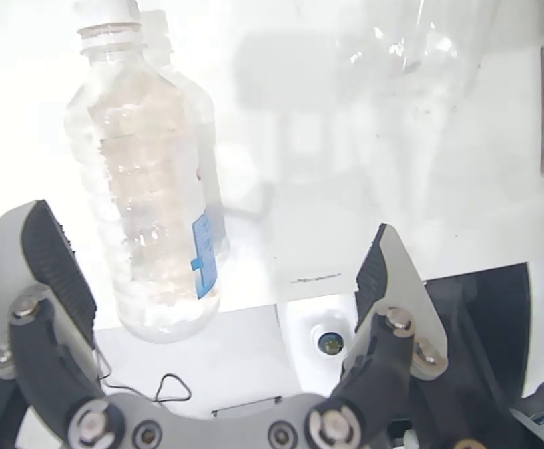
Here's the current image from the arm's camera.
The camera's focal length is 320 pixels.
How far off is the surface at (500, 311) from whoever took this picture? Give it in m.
0.689m
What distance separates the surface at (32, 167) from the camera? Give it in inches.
7.5in
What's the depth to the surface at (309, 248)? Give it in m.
0.237m
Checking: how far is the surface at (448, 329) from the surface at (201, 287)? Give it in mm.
699mm
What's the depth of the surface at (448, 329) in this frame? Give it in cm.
72.1cm
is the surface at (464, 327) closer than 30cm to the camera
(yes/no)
no
